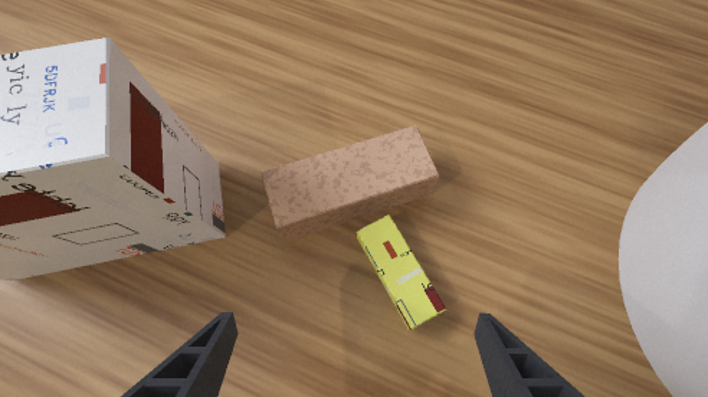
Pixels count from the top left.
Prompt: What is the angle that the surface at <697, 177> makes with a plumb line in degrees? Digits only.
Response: 6

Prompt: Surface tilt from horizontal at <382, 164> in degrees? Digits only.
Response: 0

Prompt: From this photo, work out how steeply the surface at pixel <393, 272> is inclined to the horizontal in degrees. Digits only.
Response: 0

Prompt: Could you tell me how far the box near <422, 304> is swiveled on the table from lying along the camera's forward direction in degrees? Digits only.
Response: 24

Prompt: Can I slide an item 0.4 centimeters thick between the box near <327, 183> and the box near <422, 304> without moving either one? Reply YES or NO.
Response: YES.

